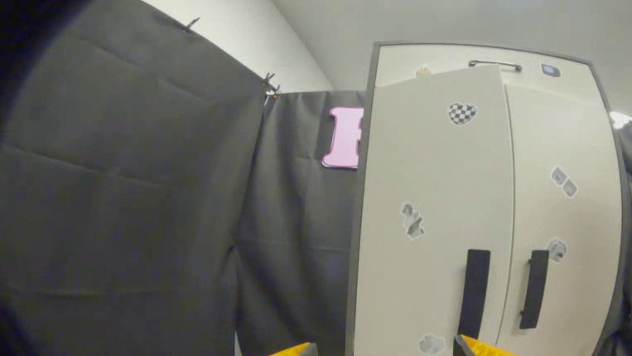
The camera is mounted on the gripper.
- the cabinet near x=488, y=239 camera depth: 33 cm
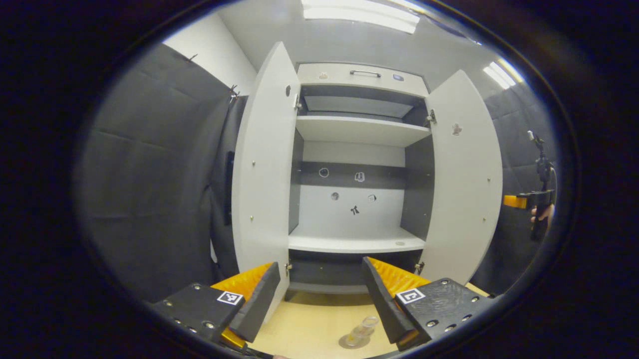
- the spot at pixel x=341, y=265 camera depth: 65 cm
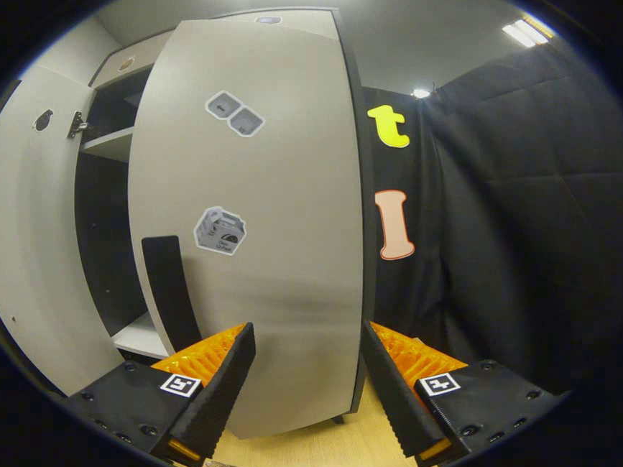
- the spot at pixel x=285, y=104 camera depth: 24 cm
